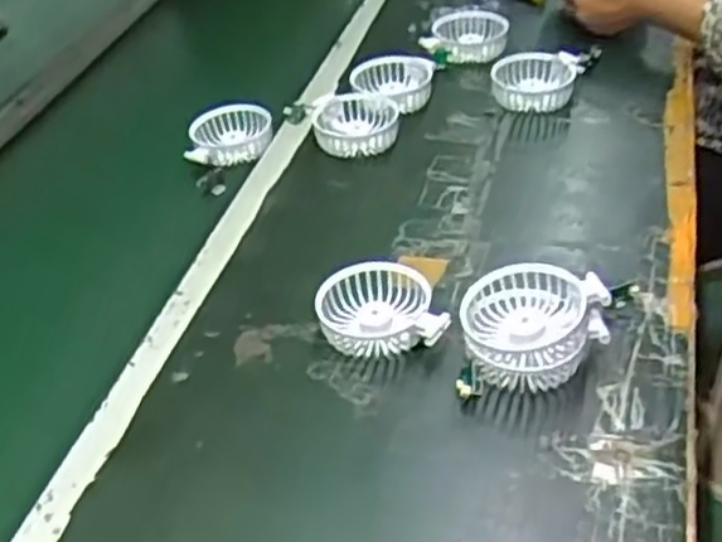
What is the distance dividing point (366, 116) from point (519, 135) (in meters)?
0.164

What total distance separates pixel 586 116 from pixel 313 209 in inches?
12.24

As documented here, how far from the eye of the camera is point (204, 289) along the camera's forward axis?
0.767m

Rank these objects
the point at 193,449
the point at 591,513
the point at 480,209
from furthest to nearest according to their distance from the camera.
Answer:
the point at 480,209 → the point at 193,449 → the point at 591,513

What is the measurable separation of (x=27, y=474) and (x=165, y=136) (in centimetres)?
38.1

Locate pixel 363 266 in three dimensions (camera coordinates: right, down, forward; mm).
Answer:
(2, -3, 718)

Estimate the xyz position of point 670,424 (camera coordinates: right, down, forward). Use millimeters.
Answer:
(213, 105, 603)

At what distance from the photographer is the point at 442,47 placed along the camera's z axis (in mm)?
1052

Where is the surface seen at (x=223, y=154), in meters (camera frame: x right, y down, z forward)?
(-0.147, -0.124, 0.964)

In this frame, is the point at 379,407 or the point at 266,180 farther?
the point at 266,180

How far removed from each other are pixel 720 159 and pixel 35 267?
2.600 feet

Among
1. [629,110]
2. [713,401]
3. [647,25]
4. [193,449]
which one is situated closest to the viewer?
[193,449]

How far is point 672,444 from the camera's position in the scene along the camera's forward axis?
590mm

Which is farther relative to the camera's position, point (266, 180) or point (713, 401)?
point (713, 401)

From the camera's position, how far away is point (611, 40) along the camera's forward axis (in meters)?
1.049

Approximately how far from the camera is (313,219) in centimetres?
82.2

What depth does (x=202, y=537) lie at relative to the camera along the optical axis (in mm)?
566

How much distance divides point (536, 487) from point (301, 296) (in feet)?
0.844

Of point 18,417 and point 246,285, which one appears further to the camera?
point 18,417

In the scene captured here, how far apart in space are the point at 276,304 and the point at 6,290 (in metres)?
0.364

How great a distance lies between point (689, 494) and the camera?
561mm

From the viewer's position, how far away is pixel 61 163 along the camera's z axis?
920 mm

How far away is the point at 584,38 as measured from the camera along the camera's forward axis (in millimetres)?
1054
